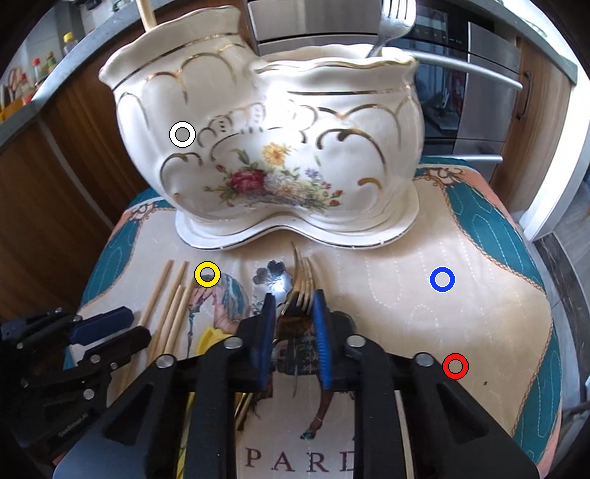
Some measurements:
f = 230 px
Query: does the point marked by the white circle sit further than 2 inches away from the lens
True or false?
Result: True.
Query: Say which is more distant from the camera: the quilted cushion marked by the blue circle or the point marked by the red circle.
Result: The quilted cushion marked by the blue circle.
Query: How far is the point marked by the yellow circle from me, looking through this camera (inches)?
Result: Roughly 6.1 inches.
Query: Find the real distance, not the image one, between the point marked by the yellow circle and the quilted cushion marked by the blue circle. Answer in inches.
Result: Roughly 6.4 inches.
